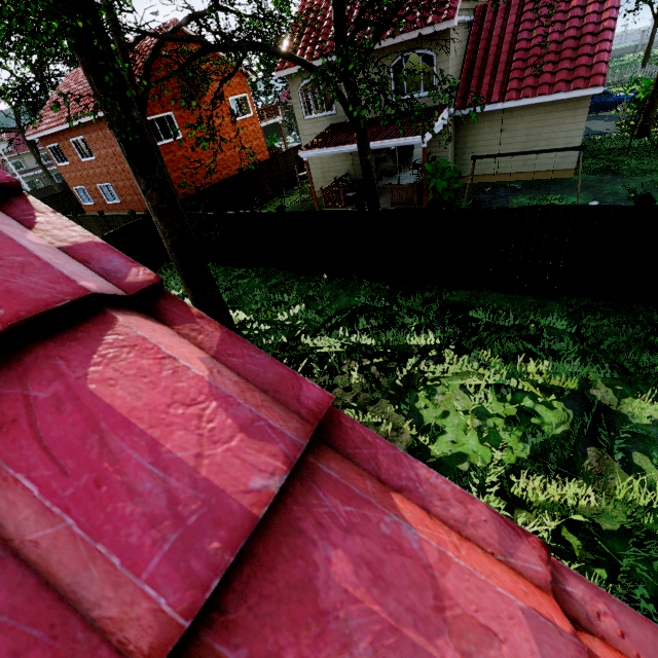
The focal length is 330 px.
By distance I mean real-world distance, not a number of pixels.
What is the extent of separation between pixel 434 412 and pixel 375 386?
1402 mm

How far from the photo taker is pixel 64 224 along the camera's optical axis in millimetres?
815

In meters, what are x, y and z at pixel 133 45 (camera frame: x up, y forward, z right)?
(13.28, 15.42, -9.18)

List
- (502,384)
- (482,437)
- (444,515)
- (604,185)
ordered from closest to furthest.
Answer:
1. (444,515)
2. (482,437)
3. (502,384)
4. (604,185)

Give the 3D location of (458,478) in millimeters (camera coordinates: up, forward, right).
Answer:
(-2458, 5406, 2120)

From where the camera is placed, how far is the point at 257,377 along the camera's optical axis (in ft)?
2.26

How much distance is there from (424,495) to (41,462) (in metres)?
0.63

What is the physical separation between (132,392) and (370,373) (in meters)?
7.31

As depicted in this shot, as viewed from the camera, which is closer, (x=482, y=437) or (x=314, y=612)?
(x=314, y=612)

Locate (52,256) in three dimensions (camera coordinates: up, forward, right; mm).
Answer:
(151, 684, -574)

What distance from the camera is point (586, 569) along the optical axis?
423 cm

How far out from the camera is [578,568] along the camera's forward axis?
4.19 metres

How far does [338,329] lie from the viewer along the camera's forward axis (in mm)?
9281

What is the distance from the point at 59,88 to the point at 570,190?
34629 mm

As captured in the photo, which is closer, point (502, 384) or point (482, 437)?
point (482, 437)

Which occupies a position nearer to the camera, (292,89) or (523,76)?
(523,76)

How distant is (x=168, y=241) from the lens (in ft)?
27.3

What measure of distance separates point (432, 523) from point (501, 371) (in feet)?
23.2

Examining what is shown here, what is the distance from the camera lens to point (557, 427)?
5.74 meters

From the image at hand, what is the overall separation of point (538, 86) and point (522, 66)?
1.26 metres

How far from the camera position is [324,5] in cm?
1570

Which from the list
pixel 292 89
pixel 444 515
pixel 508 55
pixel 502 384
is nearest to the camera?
pixel 444 515

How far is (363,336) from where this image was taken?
878 cm
